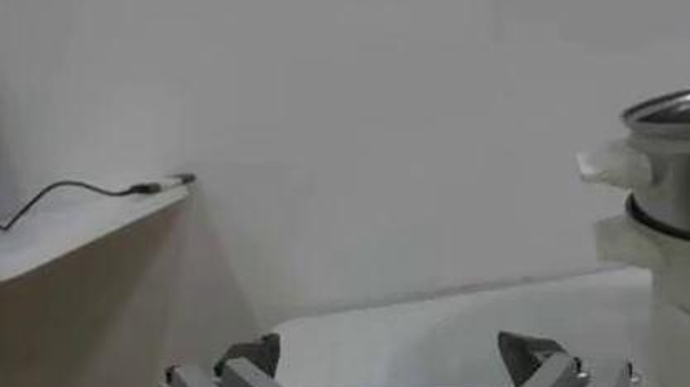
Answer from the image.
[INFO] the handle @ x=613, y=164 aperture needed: 4.9 centimetres
